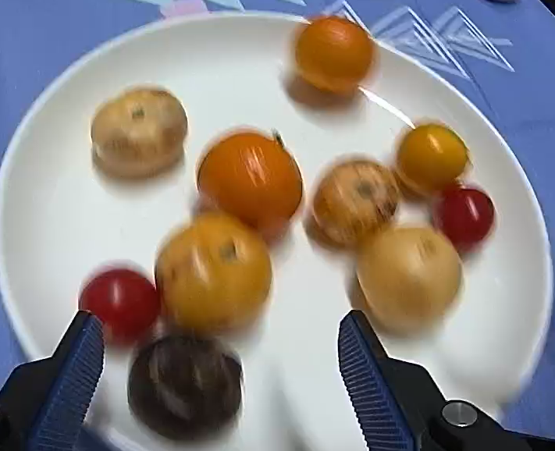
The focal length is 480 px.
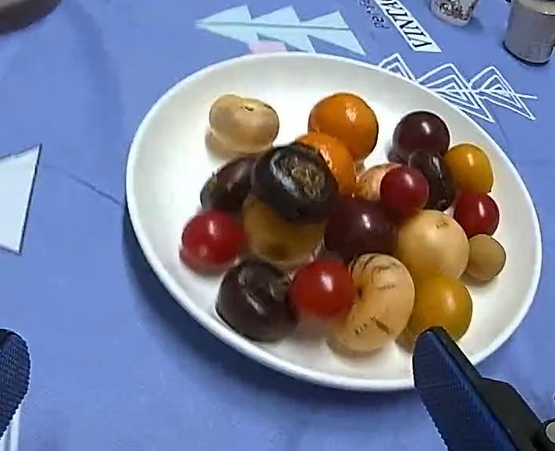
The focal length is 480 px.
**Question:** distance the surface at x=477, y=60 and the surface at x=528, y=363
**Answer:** roughly 13.6 inches

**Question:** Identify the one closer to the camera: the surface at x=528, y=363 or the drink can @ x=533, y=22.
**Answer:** the surface at x=528, y=363

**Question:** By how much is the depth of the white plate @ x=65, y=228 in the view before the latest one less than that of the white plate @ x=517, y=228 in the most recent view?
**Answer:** 3.6 inches

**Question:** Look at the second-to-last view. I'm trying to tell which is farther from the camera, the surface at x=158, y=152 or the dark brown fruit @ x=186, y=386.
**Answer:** the surface at x=158, y=152

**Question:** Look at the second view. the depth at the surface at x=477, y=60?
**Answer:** roughly 18.6 inches

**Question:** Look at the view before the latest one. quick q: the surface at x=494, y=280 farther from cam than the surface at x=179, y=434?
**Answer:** yes

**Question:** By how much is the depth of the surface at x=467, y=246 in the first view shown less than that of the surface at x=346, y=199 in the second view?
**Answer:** 1.5 inches

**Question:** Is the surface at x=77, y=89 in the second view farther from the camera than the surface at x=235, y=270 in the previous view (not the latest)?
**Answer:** yes

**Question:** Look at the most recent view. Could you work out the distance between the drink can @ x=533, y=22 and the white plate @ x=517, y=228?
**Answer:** roughly 12.5 inches

